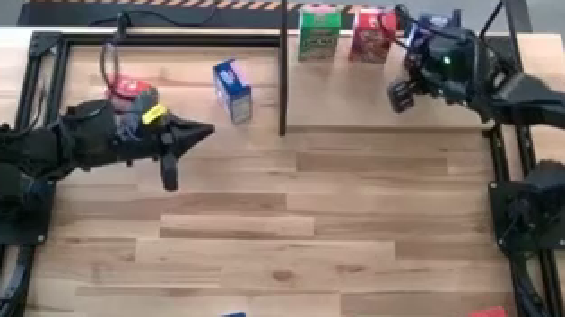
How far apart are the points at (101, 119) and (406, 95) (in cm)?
49.7
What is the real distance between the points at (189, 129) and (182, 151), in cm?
3.7
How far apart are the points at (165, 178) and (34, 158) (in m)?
0.19
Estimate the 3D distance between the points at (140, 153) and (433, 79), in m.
0.49
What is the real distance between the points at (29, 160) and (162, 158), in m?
0.19
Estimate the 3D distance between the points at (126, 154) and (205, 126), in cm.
13.4
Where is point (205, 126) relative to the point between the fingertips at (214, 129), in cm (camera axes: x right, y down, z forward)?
-1.4, -0.6, -0.8
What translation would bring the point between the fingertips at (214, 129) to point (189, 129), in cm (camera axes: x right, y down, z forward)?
-4.0, 0.0, -1.0
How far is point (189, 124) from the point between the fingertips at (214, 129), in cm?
4.2
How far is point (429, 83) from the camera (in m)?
0.96
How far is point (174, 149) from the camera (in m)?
0.89
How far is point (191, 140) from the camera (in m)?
0.92
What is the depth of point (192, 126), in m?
0.92
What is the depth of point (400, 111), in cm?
97.1
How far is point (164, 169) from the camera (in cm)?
84.0
